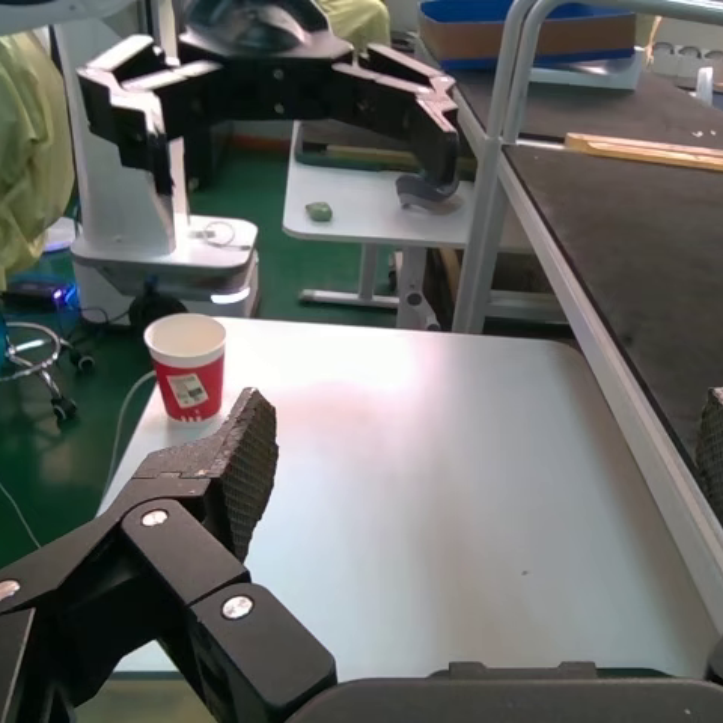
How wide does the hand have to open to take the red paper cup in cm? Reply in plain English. I'd estimate 6.9 centimeters.
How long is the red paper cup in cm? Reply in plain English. Around 12.2 centimeters long.
